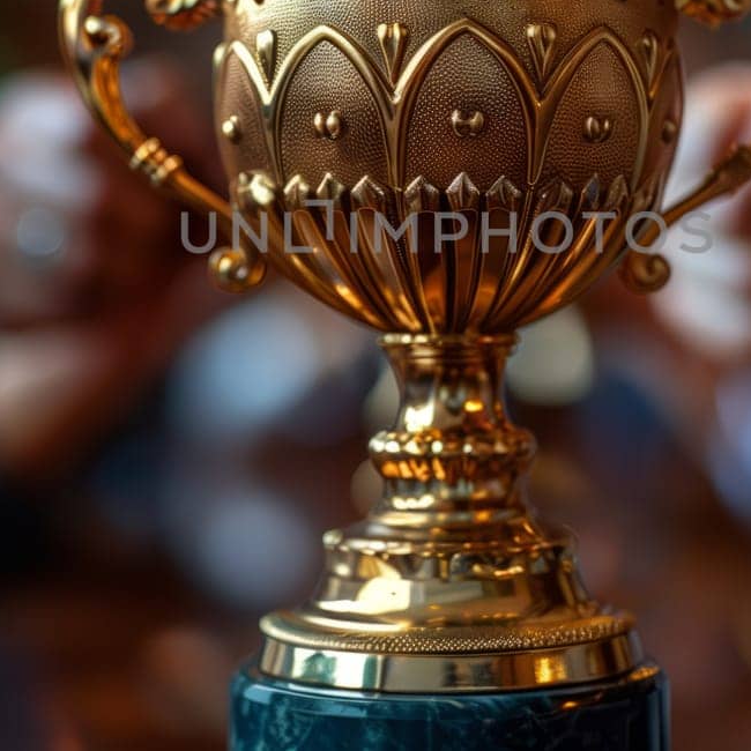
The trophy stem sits 64 cm from the camera.
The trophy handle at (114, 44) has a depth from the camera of 66 cm.
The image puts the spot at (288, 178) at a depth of 64 cm.
